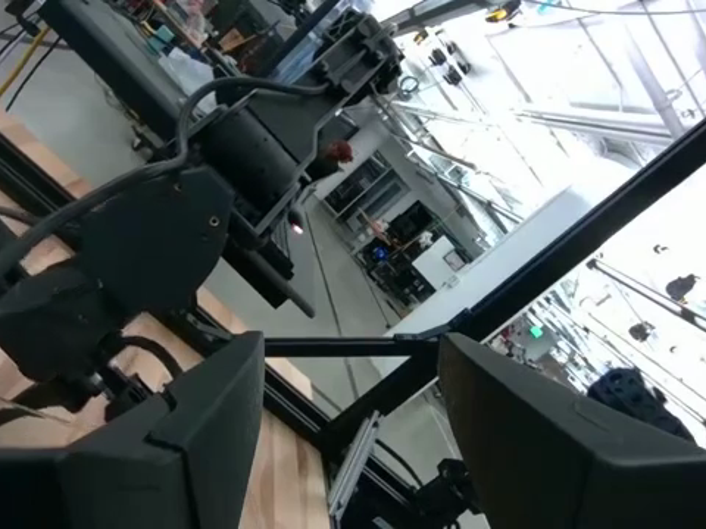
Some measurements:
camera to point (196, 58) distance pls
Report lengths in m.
around 1.081 metres

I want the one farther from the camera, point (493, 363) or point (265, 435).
point (265, 435)

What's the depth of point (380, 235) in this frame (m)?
around 4.854 metres

